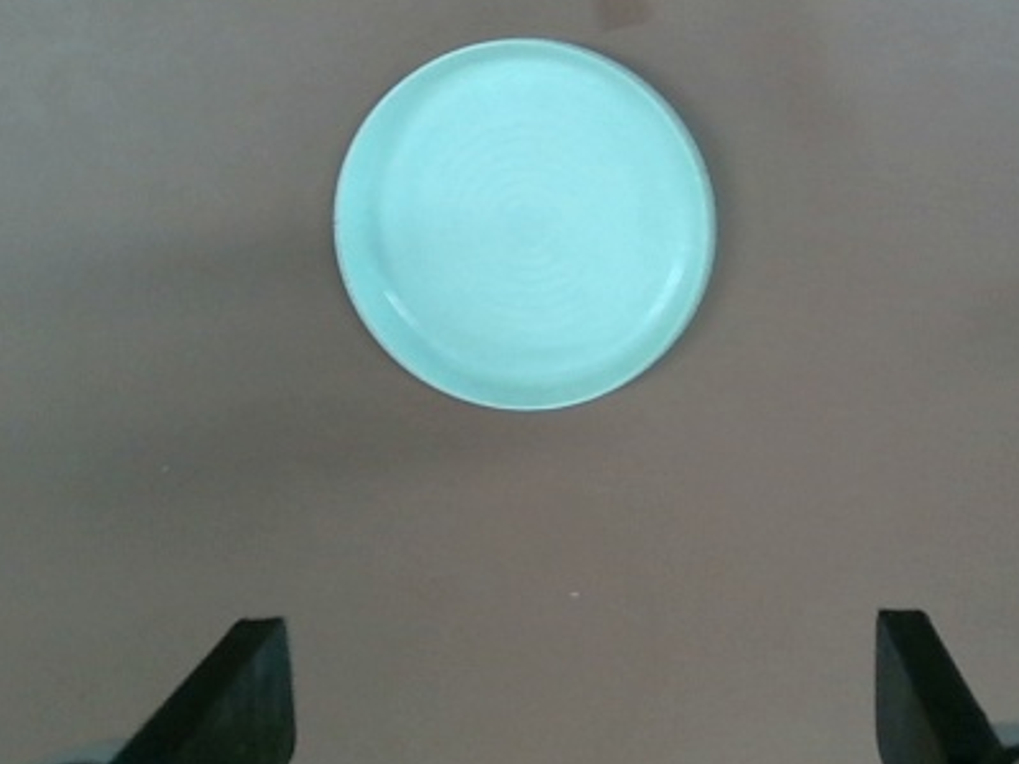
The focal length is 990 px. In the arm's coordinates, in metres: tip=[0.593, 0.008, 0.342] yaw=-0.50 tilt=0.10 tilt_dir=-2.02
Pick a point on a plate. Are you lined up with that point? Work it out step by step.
Plate: pixel (527, 215)
Spot straight below the gripper: (627, 251)
Gap right in the picture ≈ -0.050 m
Gap up in the picture ≈ 0.019 m
Picture right, in the arm's axes = (cos(yaw), sin(yaw)) = (cos(-0.50), sin(-0.50)) = (0.878, -0.479)
Picture up, in the arm's axes = (-sin(yaw), cos(yaw)) = (0.479, 0.878)
Move = gap right · picture right + gap up · picture up = -0.050 · (0.878, -0.479) + 0.019 · (0.479, 0.878) = (-0.035, 0.041) m
Goal = tip + move = (0.593, 0.008) + (-0.035, 0.041) = (0.558, 0.049) m
Length of the move = √((-0.035)² + 0.041²) = 0.054 m
Lined up (within 0.02 m)? 0.054 ≥ 0.02, so no
